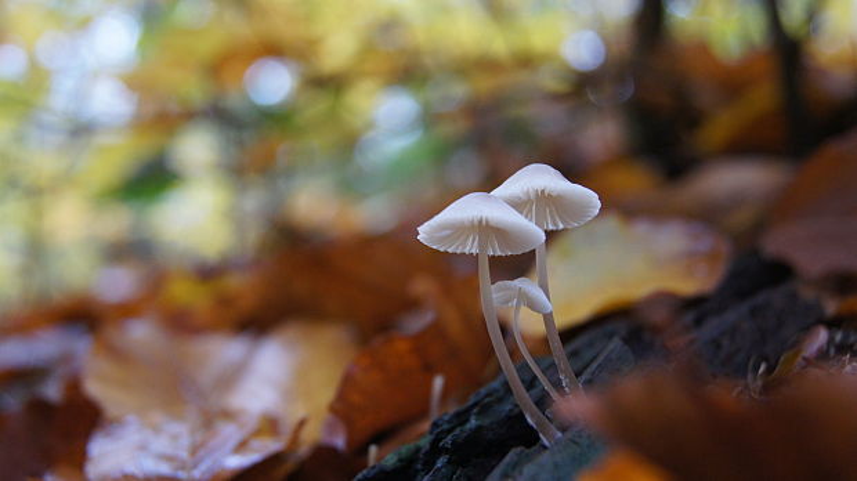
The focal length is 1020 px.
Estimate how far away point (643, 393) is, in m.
0.115
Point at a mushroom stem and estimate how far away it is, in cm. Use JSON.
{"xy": [503, 355], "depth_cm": 15.6}
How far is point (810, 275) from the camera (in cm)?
23.0
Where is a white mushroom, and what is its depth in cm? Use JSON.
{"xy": [490, 239], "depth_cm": 16.9}
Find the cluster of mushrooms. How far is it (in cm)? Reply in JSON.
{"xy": [506, 238], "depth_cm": 16.6}
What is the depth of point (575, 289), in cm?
23.9
